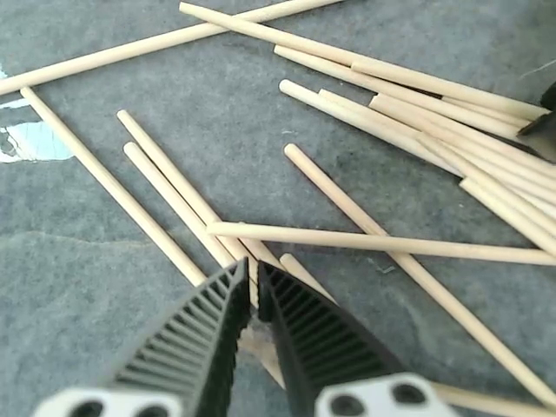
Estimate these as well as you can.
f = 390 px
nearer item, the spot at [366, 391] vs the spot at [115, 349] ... The spot at [366, 391]
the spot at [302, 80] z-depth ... 16.9 cm
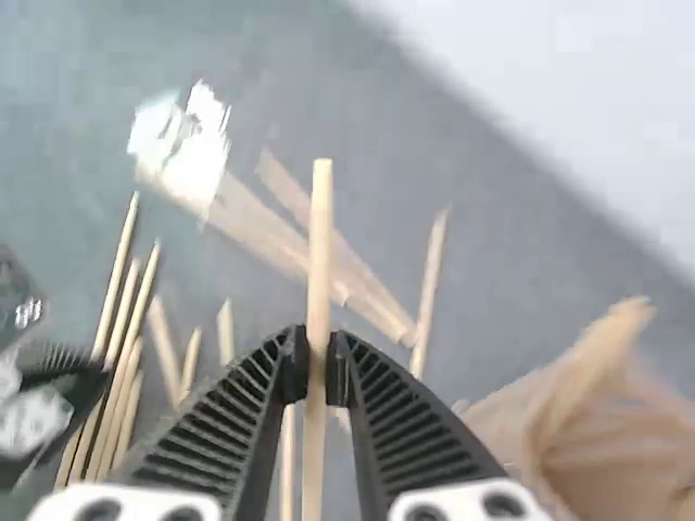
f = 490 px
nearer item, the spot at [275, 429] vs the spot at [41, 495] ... The spot at [275, 429]
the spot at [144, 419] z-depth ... 30.8 cm
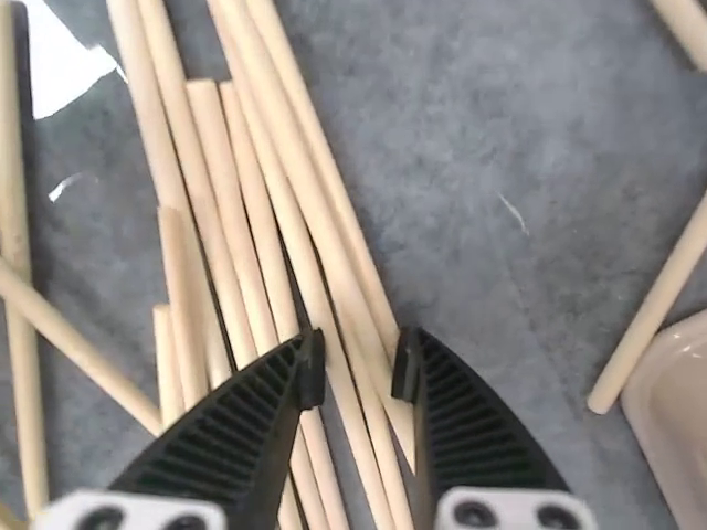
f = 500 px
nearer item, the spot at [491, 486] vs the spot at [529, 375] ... The spot at [491, 486]
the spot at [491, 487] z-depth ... 8.1 cm
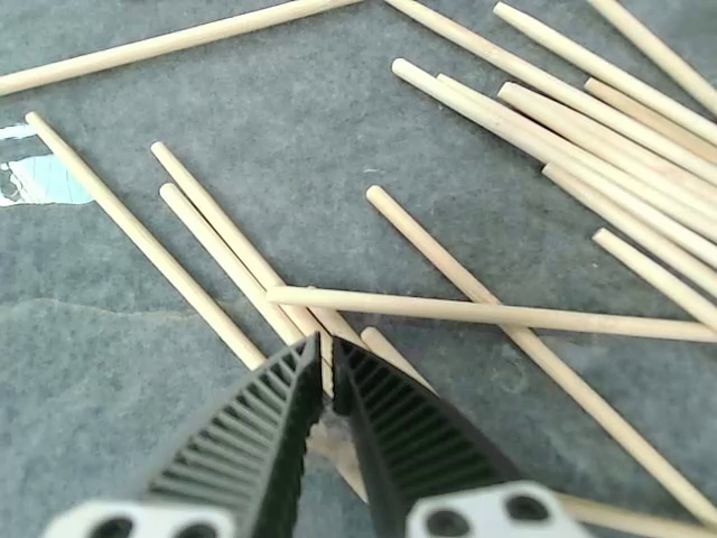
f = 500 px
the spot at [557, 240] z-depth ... 15.6 cm
